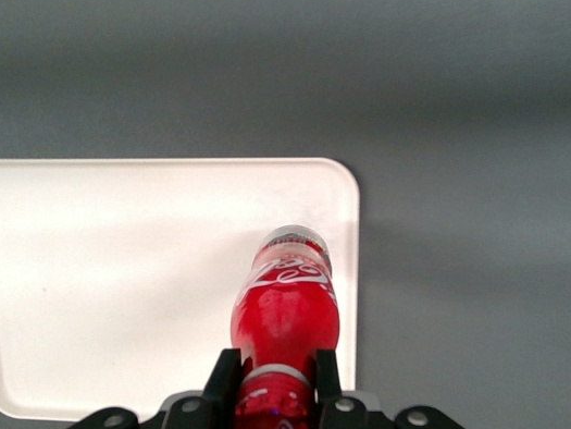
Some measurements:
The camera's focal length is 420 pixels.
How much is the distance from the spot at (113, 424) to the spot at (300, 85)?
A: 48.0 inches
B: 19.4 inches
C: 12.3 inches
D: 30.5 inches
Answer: C
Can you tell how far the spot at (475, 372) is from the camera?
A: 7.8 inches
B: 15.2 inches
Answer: B
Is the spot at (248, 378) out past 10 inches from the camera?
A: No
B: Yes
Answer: A
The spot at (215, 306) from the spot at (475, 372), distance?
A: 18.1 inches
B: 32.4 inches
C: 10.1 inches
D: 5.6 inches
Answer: C
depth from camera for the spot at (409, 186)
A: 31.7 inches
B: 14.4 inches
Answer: B
